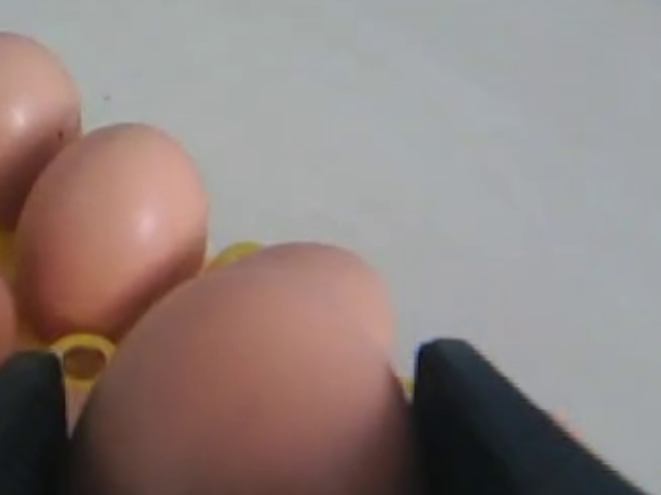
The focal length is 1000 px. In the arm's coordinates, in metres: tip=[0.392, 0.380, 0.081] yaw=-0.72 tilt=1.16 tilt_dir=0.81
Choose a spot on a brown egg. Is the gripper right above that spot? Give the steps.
Brown egg: pixel (237, 477)
Going straight down, the gripper lands at: (236, 423)
Gap right in the picture ≈ -0.003 m
Gap up in the picture ≈ -0.016 m
Picture right, in the arm's axes = (cos(yaw), sin(yaw)) = (cos(-0.72), sin(-0.72)) = (0.752, -0.659)
Picture up, in the arm's axes = (-sin(yaw), cos(yaw)) = (0.659, 0.752)
Move = gap right × picture right + gap up × picture up = -0.003 × (0.752, -0.659) + (-0.016) × (0.659, 0.752) = (-0.013, -0.010) m
New position = tip + move = (0.392, 0.380) + (-0.013, -0.010) = (0.379, 0.370) m
Distance to move = √((-0.013)² + (-0.010)²) = 0.016 m
Lined up (within 0.02 m)? 0.016 < 0.02, so yes
